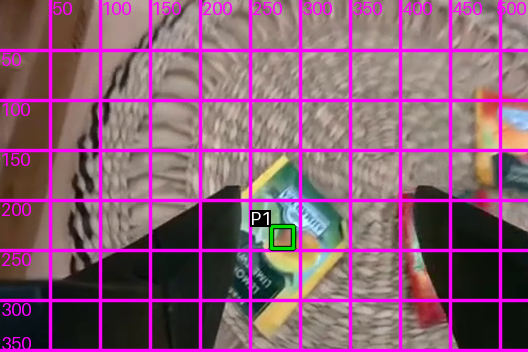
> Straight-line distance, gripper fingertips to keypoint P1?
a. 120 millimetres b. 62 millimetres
a. 120 millimetres
